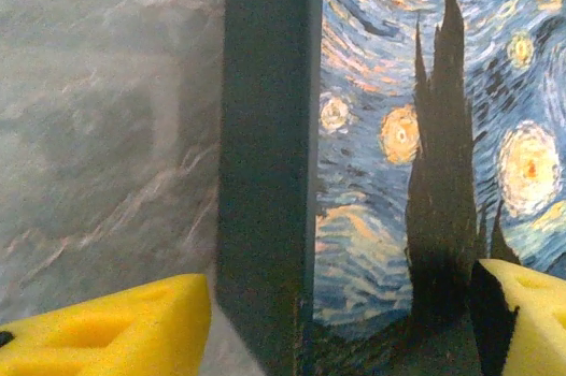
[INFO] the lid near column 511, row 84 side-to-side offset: 4.0 centimetres to the right
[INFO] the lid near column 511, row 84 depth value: 9.9 centimetres
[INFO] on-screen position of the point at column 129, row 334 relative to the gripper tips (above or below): below
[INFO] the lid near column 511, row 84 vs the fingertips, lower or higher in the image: higher
